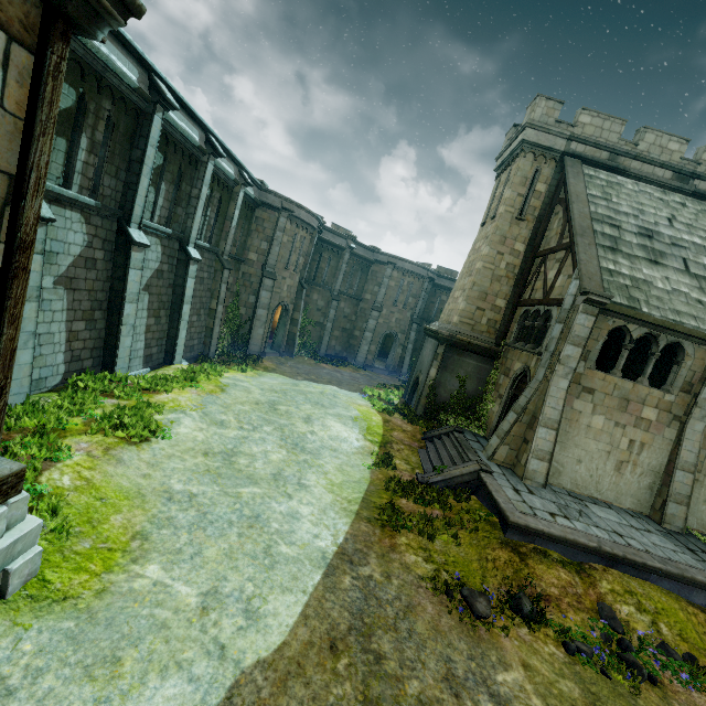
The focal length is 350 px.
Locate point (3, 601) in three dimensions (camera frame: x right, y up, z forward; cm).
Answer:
(-470, -335, 475)

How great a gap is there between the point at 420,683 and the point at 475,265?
16.9 m

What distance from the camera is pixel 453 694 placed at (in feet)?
18.3

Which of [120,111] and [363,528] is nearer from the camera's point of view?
[363,528]

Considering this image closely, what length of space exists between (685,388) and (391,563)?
1227 cm

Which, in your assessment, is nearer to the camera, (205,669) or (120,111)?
(205,669)

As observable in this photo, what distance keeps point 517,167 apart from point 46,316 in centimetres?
1969

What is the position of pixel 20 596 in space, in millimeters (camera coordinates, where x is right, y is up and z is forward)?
(-4601, -3365, 4883)

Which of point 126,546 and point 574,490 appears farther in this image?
point 574,490

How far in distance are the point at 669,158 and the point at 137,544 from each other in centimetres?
2469

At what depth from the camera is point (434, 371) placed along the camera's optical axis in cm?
1805

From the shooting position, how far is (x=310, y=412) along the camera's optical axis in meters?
14.8

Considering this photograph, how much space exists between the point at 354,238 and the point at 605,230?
62.6 feet

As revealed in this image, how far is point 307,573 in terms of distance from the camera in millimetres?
6918

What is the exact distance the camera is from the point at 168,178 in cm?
1320

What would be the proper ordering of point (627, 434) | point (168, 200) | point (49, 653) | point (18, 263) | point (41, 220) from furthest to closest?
1. point (168, 200)
2. point (627, 434)
3. point (41, 220)
4. point (49, 653)
5. point (18, 263)

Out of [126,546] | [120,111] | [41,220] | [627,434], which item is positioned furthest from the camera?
[627,434]

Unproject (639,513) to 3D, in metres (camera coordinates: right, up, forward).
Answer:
(10.16, -5.69, 12.52)

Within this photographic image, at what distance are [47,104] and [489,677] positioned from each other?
10.1 metres

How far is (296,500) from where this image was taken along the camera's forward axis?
9117mm

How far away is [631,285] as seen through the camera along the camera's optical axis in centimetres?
1274

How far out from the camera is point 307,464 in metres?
11.1

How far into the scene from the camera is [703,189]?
654 inches
